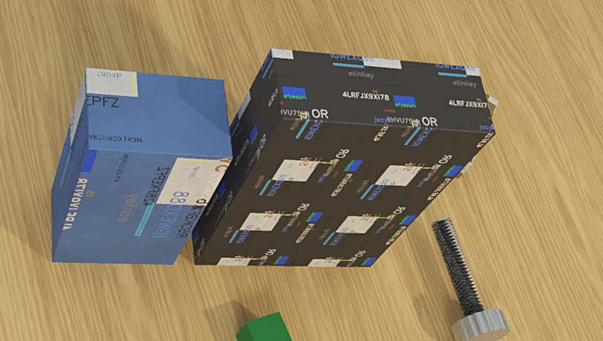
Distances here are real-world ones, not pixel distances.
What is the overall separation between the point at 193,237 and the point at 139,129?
0.636ft

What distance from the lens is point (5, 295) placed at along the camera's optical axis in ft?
2.570

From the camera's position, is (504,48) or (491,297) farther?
(504,48)

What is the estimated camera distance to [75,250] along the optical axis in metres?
0.795

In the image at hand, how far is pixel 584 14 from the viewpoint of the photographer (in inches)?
46.68

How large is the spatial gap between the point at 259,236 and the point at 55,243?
16.1 cm

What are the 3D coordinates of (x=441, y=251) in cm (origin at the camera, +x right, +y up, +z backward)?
(12.7, -7.4, -92.1)

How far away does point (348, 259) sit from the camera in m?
0.887

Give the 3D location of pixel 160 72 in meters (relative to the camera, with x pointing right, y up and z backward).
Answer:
(-0.131, 0.092, -0.939)

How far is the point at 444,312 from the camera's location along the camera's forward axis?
913mm

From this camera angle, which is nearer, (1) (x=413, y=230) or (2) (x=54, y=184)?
(2) (x=54, y=184)

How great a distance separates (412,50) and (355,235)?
0.959ft

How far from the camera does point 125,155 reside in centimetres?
67.8

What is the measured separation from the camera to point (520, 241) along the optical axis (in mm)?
984

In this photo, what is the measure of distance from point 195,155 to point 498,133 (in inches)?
17.75

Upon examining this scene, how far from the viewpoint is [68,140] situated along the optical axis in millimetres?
756

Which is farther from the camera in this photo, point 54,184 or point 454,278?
point 454,278
